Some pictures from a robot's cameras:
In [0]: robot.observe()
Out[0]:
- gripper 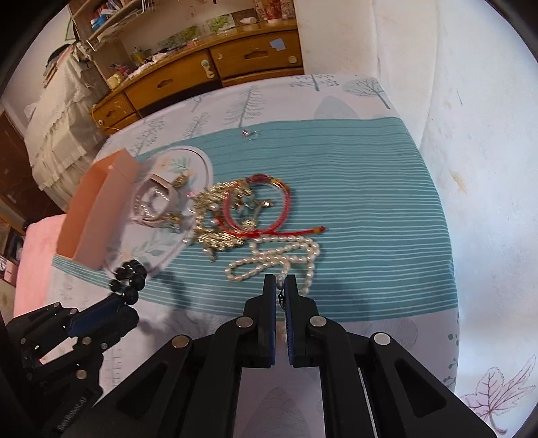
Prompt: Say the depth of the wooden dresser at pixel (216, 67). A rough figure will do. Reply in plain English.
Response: About 0.58 metres from the camera.

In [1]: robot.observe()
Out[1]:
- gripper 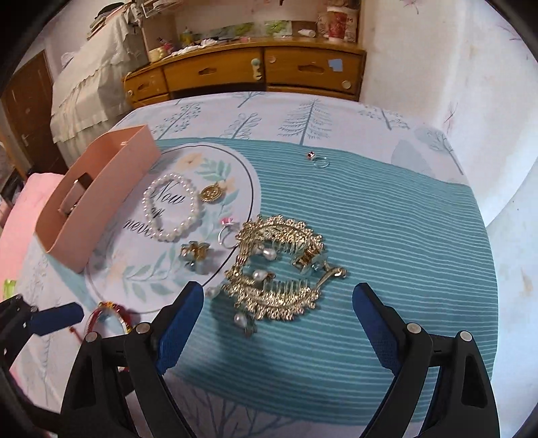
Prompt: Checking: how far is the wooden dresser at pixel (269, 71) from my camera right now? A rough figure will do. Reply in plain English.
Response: Looks like 0.59 metres.

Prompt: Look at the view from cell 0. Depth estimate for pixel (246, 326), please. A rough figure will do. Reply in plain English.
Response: Somewhere near 0.07 metres.

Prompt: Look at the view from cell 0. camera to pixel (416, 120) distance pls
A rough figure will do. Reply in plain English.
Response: The camera is 0.15 metres from pixel (416, 120).

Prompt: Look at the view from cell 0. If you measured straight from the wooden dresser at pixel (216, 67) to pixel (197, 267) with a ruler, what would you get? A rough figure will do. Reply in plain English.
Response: Roughly 0.80 metres in a straight line.

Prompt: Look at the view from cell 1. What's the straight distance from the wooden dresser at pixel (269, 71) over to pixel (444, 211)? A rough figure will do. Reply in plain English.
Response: Just about 0.74 metres.

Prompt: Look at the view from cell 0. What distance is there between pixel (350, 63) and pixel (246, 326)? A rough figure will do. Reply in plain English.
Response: Best guess: 0.47 metres.

